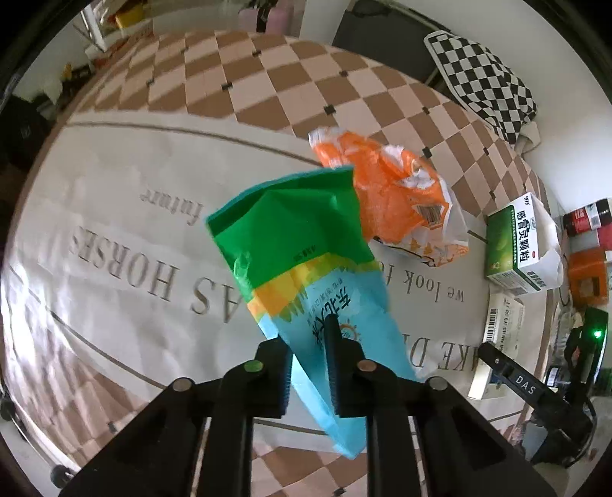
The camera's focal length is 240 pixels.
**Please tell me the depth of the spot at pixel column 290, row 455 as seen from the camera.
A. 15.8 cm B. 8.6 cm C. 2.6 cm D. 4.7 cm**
A

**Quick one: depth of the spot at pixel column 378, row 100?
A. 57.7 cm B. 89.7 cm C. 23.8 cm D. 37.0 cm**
C

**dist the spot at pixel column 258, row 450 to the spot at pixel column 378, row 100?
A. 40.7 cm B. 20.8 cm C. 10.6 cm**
A

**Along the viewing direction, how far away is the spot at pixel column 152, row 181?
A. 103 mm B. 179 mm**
B

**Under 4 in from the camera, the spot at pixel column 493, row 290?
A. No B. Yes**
A

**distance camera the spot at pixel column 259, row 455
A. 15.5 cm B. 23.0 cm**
A

